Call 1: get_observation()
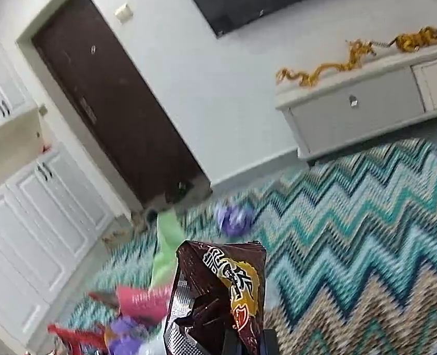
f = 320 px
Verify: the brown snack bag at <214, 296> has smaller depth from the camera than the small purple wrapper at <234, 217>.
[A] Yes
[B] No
[A]
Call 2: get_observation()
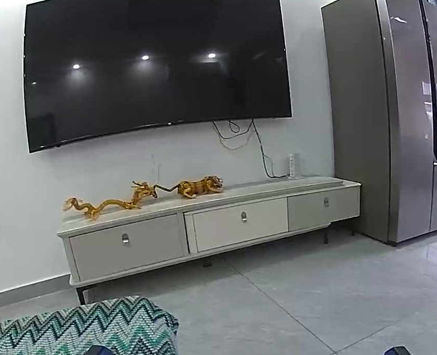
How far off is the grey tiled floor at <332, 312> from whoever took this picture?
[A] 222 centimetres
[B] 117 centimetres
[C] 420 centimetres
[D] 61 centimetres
[B]
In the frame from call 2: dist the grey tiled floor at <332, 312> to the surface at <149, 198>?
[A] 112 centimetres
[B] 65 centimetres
[A]
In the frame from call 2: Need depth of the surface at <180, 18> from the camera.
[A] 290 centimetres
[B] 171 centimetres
[B]
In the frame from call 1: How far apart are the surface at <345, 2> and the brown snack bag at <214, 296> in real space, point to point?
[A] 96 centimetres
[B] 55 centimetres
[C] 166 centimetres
[C]
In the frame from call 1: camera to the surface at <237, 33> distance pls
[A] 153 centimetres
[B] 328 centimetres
[A]
